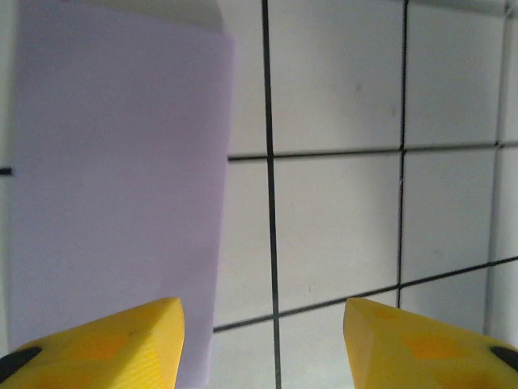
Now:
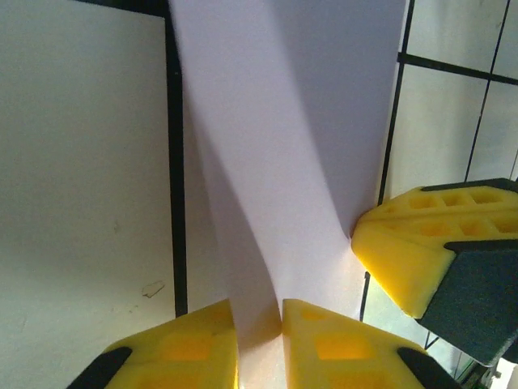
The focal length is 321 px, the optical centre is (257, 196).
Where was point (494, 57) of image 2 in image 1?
[401, 135]
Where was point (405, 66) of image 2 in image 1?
[276, 161]
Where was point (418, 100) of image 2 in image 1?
[301, 182]
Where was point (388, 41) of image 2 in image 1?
[251, 150]
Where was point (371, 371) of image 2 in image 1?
on the gripper
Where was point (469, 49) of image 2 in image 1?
[359, 136]
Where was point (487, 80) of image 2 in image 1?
[399, 154]
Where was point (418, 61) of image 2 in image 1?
[289, 156]
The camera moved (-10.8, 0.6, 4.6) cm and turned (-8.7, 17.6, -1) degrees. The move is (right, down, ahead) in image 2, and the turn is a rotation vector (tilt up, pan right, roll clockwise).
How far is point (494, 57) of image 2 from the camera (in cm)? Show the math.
In image 1: (401, 135)
Lens distortion: small
With the camera's turn undone = (401, 135) rotated by (8.7, -17.6, 1) degrees = (298, 91)
Disparity in x = 298 - 494 = -196 px
Pixels from centre = 298 - 257 = 41 px
Depth = (focal length · move right - pixels from centre · move ahead) / disparity = (321 · (-10.8) - 41 · 4.6) / (-196) = (-3466.8 - 188.6) / (-196) = -3655.4 / (-196) = 18.7 cm
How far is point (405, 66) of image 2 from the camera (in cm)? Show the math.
In image 1: (276, 161)
Lens distortion: small
With the camera's turn undone = (276, 161) rotated by (8.7, -17.6, 1) degrees = (176, 108)
Disparity in x = 176 - 405 = -229 px
Pixels from centre = 176 - 257 = -81 px
Depth = (focal length · move right - pixels from centre · move ahead) / disparity = (321 · (-10.8) - (-81) · 4.6) / (-229) = (-3466.8 - (-372.6)) / (-229) = -3094.2 / (-229) = 13.5 cm
